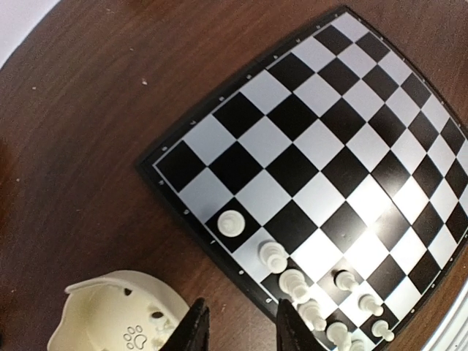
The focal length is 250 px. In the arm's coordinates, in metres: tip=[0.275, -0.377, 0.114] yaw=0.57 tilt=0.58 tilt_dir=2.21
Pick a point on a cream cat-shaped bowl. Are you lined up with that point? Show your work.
Cream cat-shaped bowl: at (121, 310)
Where the gripper would land: (248, 269)
Gap right in the image ≈ -0.116 m
Gap up in the image ≈ -0.049 m
Image right, in the arm's axes = (cos(yaw), sin(yaw)) = (cos(0.57), sin(0.57)) = (0.842, 0.540)
Image up, in the arm's axes = (-sin(yaw), cos(yaw)) = (-0.540, 0.842)
Move = gap right * image right + gap up * image up = -0.116 * (0.842, 0.540) + (-0.049) * (-0.540, 0.842) = (-0.071, -0.104) m
New position = tip + move = (0.275, -0.377) + (-0.071, -0.104) = (0.204, -0.481) m
Distance to move = sqrt((-0.071)^2 + (-0.104)^2) = 0.126 m
Lined up (within 0.02 m)? 0.126 >= 0.02, so no
